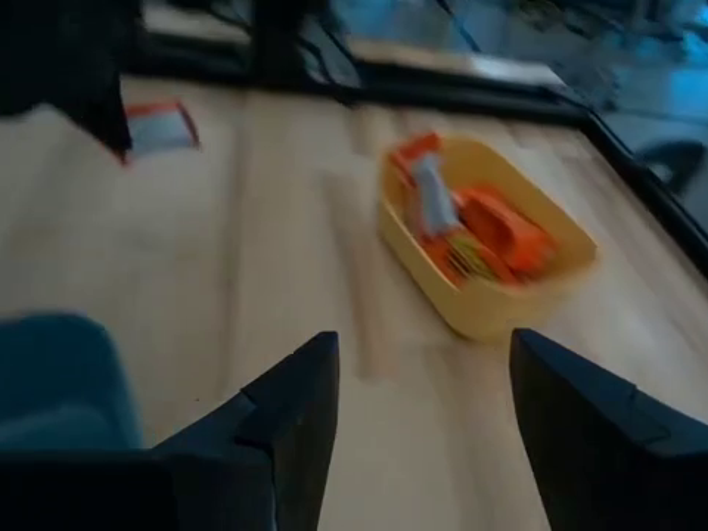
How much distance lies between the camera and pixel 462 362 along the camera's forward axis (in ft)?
0.956

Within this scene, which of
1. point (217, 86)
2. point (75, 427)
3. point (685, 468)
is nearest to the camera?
point (685, 468)

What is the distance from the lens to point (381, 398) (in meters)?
0.265

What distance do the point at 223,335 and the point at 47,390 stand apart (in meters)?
0.088

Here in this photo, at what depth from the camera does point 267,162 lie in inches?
15.99

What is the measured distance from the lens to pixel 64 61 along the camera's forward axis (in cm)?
17.1

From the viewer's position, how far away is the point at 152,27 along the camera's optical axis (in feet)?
1.711

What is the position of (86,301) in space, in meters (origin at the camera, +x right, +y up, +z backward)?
(-0.153, -0.021, -0.278)

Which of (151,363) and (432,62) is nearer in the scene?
(151,363)

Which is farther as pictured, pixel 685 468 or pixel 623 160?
pixel 623 160

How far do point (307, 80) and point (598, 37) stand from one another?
3.803 meters

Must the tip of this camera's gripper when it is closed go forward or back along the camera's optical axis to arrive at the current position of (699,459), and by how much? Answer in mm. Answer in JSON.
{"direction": "back", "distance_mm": 58}

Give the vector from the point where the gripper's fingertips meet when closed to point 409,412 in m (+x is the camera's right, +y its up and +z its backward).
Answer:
(0.016, -0.061, -0.153)

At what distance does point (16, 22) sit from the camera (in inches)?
6.08

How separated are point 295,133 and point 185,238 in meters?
0.169

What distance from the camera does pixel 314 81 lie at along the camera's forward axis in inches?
19.32

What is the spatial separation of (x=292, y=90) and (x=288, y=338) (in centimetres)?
31.1

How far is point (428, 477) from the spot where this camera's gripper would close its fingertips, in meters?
0.158

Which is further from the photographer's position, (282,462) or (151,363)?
(151,363)

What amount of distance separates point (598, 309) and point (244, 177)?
288 millimetres

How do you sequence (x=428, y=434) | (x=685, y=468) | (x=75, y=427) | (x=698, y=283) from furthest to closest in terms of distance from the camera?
1. (x=698, y=283)
2. (x=428, y=434)
3. (x=75, y=427)
4. (x=685, y=468)

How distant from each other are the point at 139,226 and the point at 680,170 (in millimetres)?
533

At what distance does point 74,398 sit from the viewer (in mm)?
227

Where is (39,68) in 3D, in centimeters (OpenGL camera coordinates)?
(-10.9, 6.8, -16.9)

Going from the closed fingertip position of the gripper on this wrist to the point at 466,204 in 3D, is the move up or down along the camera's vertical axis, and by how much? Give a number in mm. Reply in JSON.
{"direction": "up", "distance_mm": 62}

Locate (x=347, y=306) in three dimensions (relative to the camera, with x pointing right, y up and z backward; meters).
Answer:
(-0.004, -0.026, -0.308)

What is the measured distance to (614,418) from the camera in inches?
2.53
